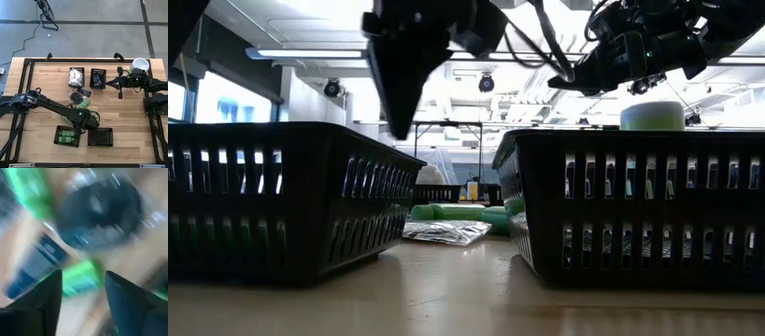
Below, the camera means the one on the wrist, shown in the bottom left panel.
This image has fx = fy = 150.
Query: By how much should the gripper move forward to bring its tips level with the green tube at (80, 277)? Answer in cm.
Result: 6.3
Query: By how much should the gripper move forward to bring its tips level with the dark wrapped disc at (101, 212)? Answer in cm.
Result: 7.4
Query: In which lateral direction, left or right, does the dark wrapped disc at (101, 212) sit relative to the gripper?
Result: right
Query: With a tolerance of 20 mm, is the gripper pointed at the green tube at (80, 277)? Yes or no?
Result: no
